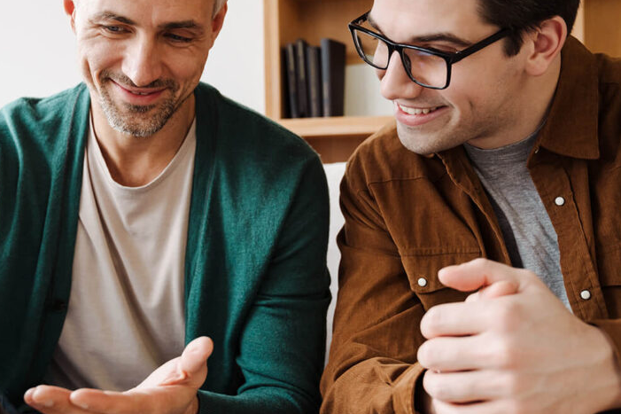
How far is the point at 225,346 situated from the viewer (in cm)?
128

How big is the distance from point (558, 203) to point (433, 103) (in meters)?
0.23

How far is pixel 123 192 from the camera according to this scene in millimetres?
1303

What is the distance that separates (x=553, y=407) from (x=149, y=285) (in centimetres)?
69

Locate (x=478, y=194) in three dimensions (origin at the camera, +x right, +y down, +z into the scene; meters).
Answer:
(0.25, -0.02, 1.25)

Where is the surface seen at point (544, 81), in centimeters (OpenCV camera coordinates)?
(36, -19, 129)

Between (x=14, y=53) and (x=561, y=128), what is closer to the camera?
(x=561, y=128)

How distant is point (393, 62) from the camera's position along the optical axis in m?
1.21

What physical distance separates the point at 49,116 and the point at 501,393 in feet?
2.91

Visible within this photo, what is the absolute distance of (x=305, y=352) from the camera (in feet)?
4.14

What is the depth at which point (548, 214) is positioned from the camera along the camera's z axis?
1.23m

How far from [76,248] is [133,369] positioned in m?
0.21

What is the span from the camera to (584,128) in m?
1.24

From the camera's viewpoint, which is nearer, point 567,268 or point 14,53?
point 567,268

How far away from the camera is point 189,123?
1.38 metres

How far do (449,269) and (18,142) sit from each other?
0.77 metres

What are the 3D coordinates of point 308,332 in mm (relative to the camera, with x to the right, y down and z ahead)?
(-3, 194, 1278)

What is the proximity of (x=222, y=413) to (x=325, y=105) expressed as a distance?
1755mm

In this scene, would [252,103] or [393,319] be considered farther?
[252,103]

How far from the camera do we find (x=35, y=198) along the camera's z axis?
128 centimetres

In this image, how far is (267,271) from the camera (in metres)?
1.30
